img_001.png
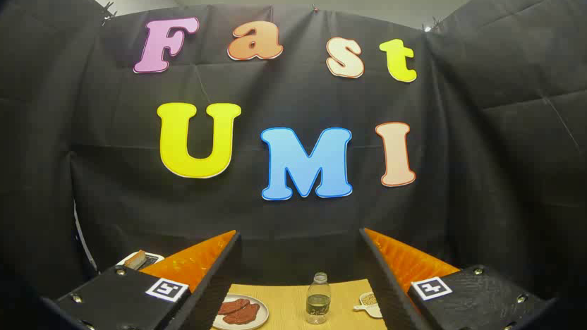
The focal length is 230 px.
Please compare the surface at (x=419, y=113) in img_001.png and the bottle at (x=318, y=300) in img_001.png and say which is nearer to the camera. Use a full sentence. Between the bottle at (x=318, y=300) in img_001.png and the surface at (x=419, y=113) in img_001.png, the nearer to the camera turns out to be the bottle at (x=318, y=300) in img_001.png.
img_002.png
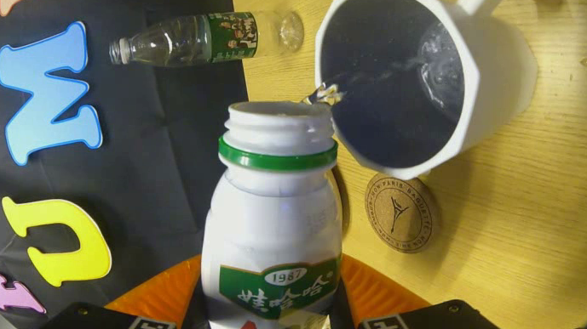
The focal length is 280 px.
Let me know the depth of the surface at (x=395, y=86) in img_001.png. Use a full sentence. Looking through the camera, the surface at (x=395, y=86) in img_001.png is about 0.899 m away.
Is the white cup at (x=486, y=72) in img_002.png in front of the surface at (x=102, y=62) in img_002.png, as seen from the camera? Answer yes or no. yes
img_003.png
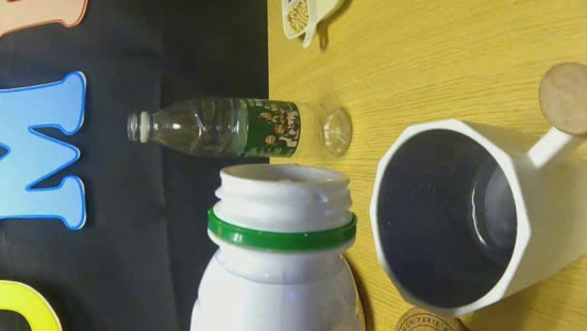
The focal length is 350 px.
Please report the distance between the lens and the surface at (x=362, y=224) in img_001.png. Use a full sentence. The z-distance from the camera to the surface at (x=362, y=224) in img_001.png is 0.858 m.
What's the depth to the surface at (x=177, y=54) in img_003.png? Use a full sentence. The camera is separated from the surface at (x=177, y=54) in img_003.png by 0.656 m.
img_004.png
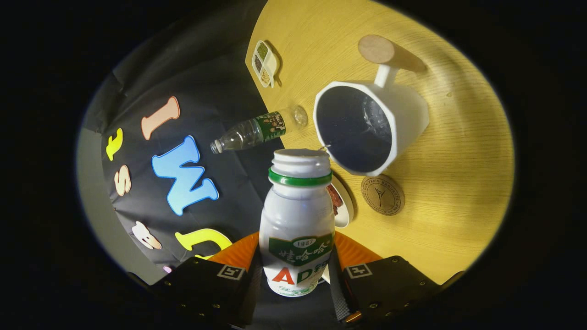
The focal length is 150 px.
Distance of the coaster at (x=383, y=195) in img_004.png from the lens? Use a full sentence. The coaster at (x=383, y=195) in img_004.png appears at a camera distance of 0.234 m.
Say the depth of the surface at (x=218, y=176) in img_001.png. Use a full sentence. The surface at (x=218, y=176) in img_001.png sits 0.778 m from the camera.
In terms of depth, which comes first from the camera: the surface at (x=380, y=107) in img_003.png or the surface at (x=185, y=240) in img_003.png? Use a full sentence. When the surface at (x=380, y=107) in img_003.png and the surface at (x=185, y=240) in img_003.png are compared by distance to the camera, the closer is the surface at (x=380, y=107) in img_003.png.
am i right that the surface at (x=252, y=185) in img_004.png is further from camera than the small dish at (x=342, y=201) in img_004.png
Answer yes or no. yes
